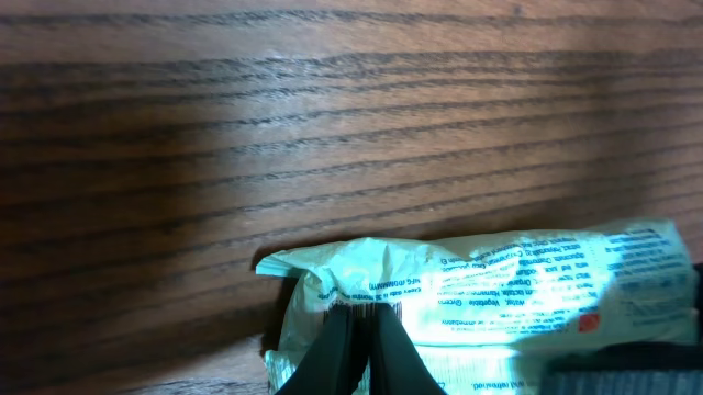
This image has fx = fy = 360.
Query: How far are the spot at pixel (601, 232) and the spot at pixel (499, 301) from each other in cm?
Result: It comes to 4 cm.
Query: what is distance of the spot at pixel (604, 312) to the camera
(in cm)
Result: The spot at pixel (604, 312) sits about 10 cm away.
Query: Depth to the spot at pixel (146, 155), please. (in cm)
Result: That's 8 cm.
Query: What is the Euclidean distance between the spot at pixel (378, 65) and the spot at pixel (634, 49) in cm?
Result: They're about 12 cm apart.
Query: nearer the camera? the spot at pixel (378, 65) or the spot at pixel (634, 49)
Result: the spot at pixel (378, 65)
Query: From where this photo was taken, how far away is the spot at pixel (601, 232) in cm?
Result: Estimated at 10 cm.
Query: How far is the spot at pixel (175, 243) away from the spot at pixel (604, 312) in cm?
Result: 11 cm or so.
Query: How far does the camera sit from the spot at pixel (175, 243) in cm?
Result: It's 8 cm away.
